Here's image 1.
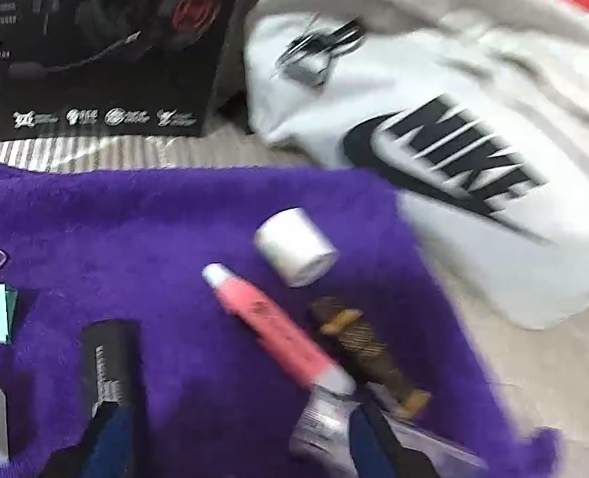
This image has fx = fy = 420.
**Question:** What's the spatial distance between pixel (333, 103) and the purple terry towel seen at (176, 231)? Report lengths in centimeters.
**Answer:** Approximately 12.7 cm.

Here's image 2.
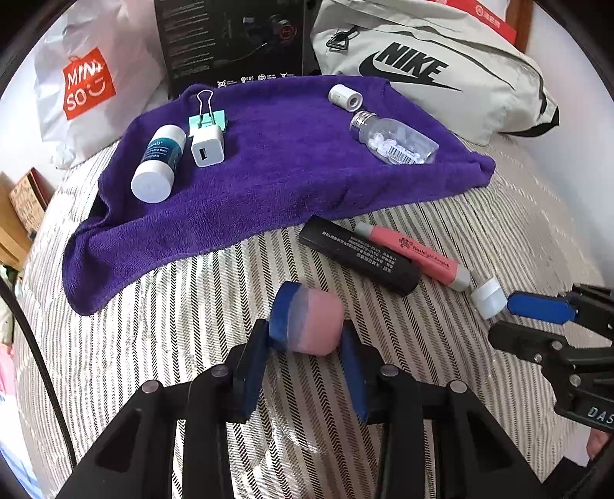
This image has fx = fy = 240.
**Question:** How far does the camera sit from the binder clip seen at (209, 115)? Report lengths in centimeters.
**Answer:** Estimated at 19.9 cm.

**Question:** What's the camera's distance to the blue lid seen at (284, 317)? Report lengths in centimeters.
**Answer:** About 10.8 cm.

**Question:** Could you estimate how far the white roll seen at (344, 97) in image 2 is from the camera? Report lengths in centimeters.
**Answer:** The white roll seen at (344, 97) in image 2 sits about 21.9 cm away.

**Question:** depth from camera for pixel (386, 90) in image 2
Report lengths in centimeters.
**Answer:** Roughly 22.9 cm.

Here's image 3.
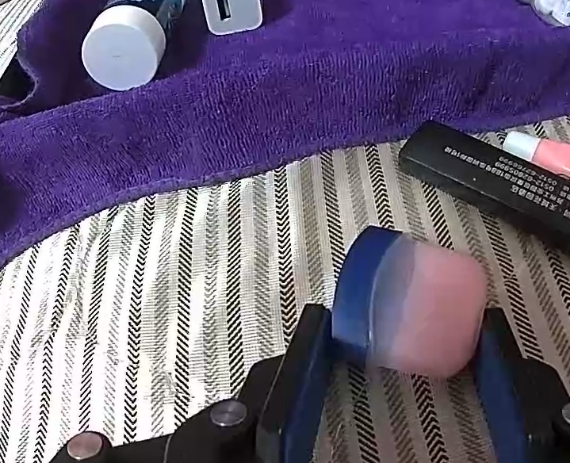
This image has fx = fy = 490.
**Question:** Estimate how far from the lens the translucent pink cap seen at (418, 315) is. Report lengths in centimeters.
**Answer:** 10.8 cm from the camera.

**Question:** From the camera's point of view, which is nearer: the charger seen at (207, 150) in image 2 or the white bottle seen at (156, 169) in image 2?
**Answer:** I'd say the white bottle.

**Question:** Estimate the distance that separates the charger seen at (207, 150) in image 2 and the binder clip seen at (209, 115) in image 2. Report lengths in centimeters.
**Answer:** About 7.2 cm, straight-line.

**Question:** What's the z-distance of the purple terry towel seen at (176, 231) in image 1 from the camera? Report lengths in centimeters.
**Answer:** Roughly 21.7 cm.

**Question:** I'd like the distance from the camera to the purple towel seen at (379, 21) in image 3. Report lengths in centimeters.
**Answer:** The camera is 20.5 cm from the purple towel seen at (379, 21) in image 3.

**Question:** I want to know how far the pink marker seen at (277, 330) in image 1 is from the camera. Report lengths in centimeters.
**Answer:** I'd estimate 19.0 cm.

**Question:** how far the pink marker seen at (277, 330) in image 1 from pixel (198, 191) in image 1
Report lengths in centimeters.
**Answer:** My estimate is 8.3 cm.

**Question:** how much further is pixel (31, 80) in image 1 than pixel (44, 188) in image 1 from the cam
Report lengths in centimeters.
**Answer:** by 3.5 cm

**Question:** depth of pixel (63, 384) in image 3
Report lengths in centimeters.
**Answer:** 13.4 cm.

